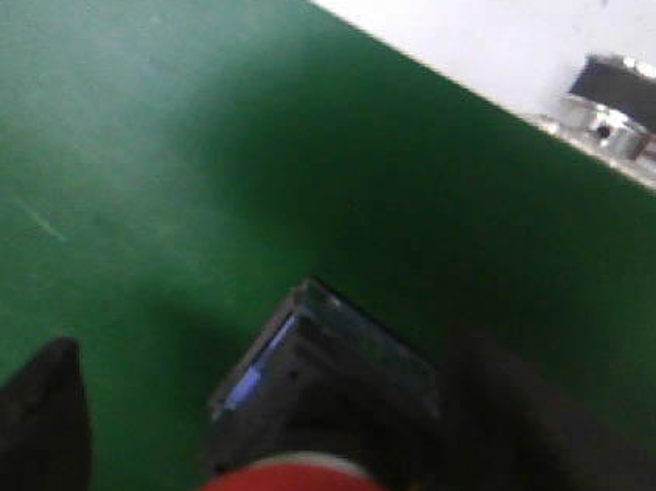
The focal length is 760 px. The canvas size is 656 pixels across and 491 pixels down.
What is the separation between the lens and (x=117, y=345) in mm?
160

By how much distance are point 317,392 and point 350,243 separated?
0.04 meters

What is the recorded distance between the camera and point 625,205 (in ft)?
0.53

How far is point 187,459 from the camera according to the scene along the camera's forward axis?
6.51 inches

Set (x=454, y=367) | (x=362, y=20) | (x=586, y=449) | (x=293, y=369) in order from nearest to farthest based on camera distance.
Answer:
1. (x=586, y=449)
2. (x=454, y=367)
3. (x=293, y=369)
4. (x=362, y=20)

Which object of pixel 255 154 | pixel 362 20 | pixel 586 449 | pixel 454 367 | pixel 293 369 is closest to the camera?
pixel 586 449

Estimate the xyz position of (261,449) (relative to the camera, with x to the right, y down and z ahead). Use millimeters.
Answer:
(-11, 34, 131)

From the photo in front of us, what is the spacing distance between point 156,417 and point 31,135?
0.07 metres

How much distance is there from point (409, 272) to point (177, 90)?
0.198ft

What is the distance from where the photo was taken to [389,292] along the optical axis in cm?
16.1

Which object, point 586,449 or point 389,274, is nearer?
point 586,449

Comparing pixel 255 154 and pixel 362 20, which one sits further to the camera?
pixel 362 20

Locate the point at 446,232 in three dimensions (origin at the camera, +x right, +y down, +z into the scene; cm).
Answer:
(2.4, -0.3, 16.0)

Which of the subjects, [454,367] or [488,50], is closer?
[454,367]

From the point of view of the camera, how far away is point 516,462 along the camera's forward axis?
92mm

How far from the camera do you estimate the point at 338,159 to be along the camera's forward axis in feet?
0.51

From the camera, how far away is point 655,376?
0.548 feet

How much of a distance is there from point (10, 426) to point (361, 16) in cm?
16.4

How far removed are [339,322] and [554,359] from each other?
4.9 centimetres

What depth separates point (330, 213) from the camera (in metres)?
0.16

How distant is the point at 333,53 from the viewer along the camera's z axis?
0.15m

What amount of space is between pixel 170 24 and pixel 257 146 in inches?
1.20

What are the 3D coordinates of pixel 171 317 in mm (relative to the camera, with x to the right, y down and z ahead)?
(-33, 15, 160)
